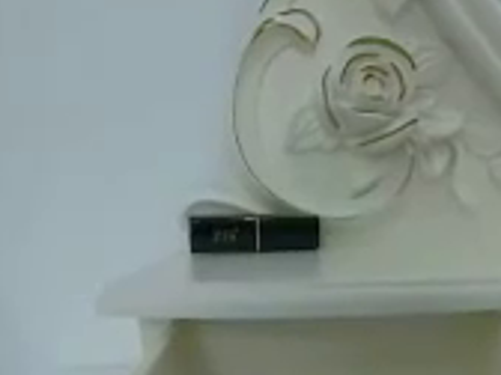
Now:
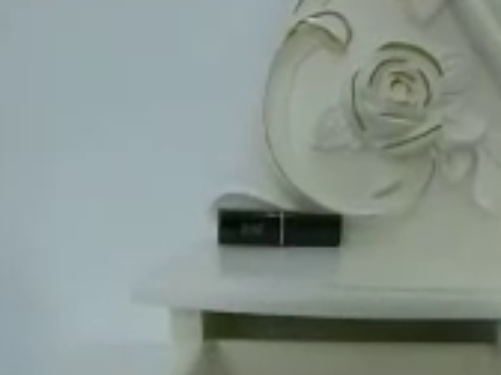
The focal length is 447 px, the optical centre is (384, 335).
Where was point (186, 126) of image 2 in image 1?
[154, 134]
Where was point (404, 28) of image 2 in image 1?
[374, 23]
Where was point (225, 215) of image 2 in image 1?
[196, 223]
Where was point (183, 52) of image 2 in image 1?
[148, 58]
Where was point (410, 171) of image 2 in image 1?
[387, 168]
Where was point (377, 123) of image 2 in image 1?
[351, 120]
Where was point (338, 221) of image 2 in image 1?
[316, 224]
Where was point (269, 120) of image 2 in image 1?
[240, 123]
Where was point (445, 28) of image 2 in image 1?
[416, 21]
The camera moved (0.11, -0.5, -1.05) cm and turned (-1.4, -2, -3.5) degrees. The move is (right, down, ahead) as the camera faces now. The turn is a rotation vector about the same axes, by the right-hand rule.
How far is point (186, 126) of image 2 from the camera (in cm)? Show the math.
In image 1: (154, 134)
Lens distortion: too large to triangulate
Depth ≈ 26.0 cm
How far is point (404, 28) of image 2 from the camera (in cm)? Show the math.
In image 1: (374, 23)
Lens distortion: too large to triangulate
Depth ≈ 25.1 cm
